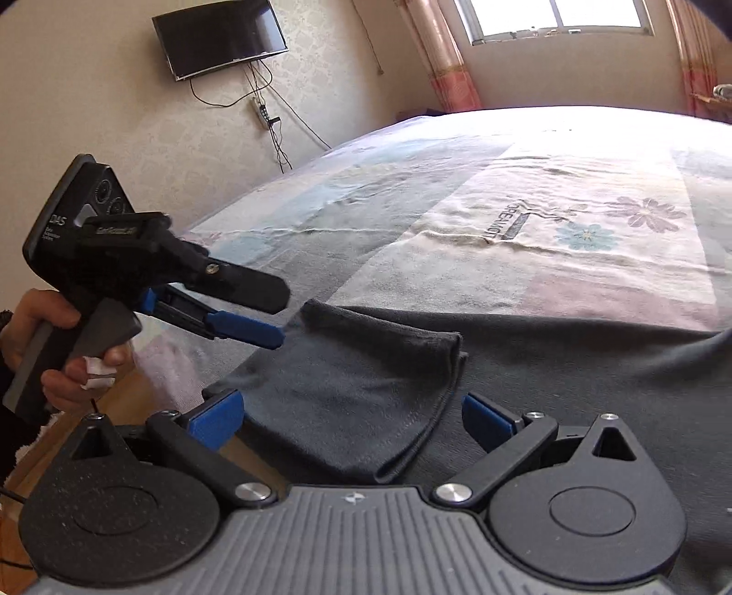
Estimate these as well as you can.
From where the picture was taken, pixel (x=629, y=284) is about 21 cm away.
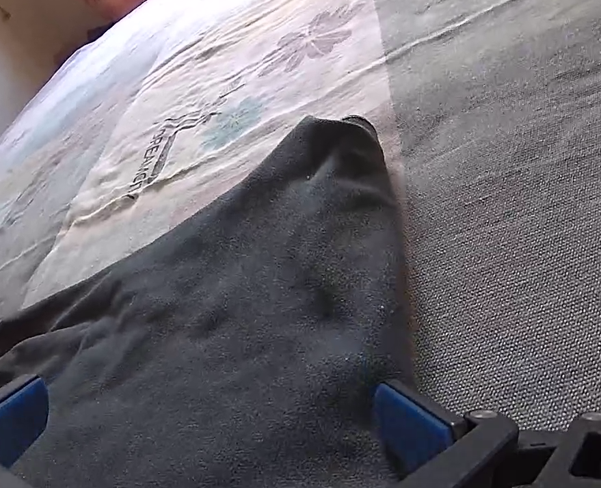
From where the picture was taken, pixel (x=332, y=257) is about 21 cm away.
